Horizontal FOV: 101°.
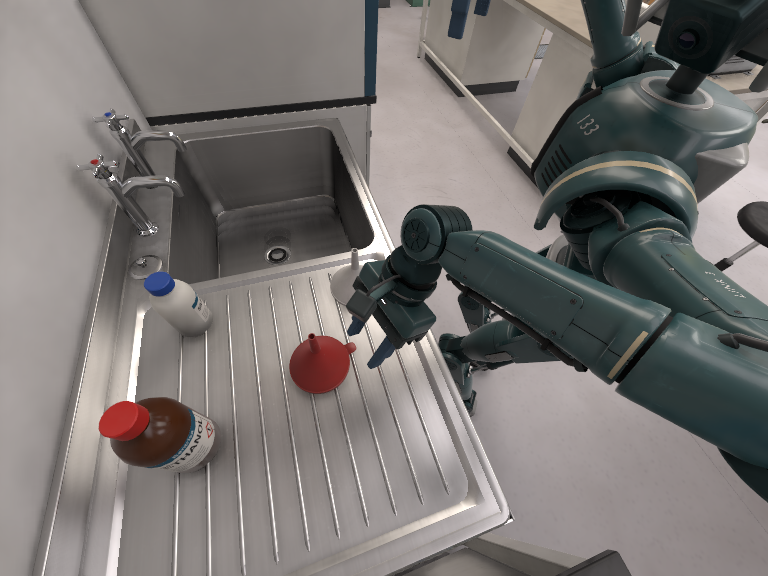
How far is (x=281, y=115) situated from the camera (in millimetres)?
1159

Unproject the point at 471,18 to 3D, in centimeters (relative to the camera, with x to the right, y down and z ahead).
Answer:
(73.5, -226.3, 264.4)

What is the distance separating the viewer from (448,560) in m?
1.008

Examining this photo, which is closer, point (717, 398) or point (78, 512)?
point (717, 398)

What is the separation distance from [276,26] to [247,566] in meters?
1.293

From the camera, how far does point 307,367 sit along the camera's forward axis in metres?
0.560

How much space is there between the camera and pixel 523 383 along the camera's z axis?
153.4cm

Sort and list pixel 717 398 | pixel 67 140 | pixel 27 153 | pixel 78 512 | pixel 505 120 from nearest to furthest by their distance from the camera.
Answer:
pixel 717 398
pixel 78 512
pixel 27 153
pixel 67 140
pixel 505 120

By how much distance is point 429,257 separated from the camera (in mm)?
320

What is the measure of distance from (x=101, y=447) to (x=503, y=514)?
65.0 cm

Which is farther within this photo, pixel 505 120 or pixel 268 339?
pixel 505 120

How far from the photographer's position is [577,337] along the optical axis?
23.2 centimetres

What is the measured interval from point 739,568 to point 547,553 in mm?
1307

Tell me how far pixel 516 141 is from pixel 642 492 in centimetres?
230.8

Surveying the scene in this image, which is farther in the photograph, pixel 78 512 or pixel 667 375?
pixel 78 512

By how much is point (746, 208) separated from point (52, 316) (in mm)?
2515

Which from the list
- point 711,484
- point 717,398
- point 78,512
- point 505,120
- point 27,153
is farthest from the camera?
point 505,120

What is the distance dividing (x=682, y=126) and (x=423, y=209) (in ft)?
1.287

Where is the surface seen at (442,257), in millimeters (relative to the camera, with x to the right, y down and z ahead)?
(58, -30, 312)

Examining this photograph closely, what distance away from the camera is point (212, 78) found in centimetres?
100.5

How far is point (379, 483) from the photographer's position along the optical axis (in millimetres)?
509

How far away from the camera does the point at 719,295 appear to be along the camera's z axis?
24.8 centimetres

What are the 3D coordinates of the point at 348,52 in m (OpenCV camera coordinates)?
(-0.120, -0.795, 1.063)
